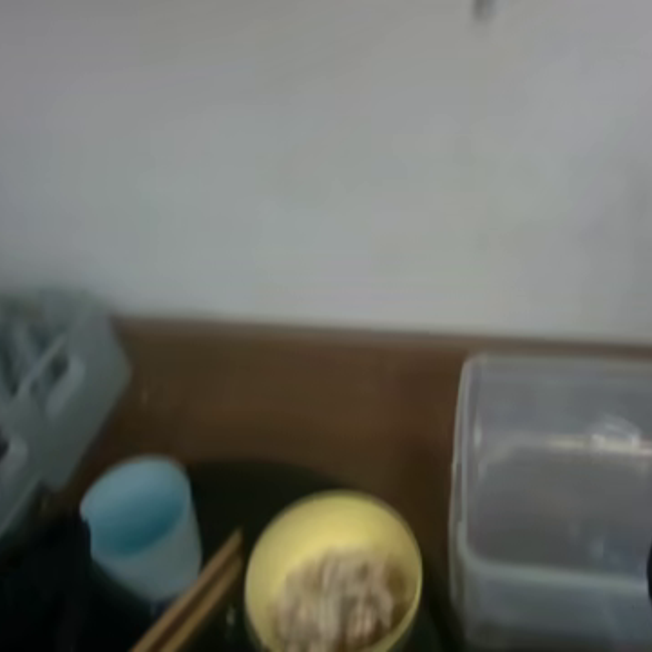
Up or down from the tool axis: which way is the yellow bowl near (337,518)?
down
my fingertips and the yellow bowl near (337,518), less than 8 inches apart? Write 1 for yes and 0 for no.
0
